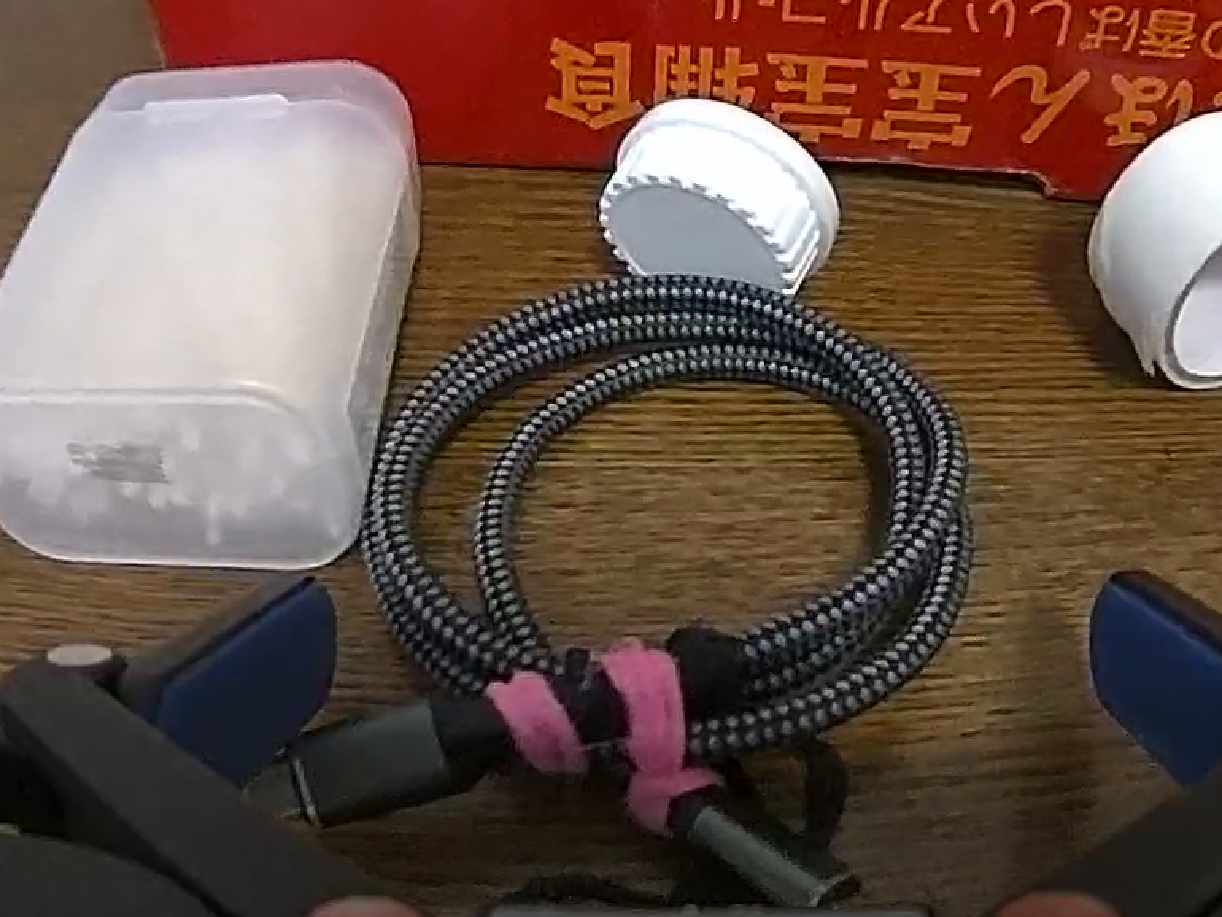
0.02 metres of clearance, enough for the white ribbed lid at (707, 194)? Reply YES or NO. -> NO
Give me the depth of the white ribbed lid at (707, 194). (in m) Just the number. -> 0.191
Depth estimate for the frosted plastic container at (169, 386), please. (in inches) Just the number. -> 6.0
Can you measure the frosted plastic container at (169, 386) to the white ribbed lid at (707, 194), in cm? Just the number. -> 8.9
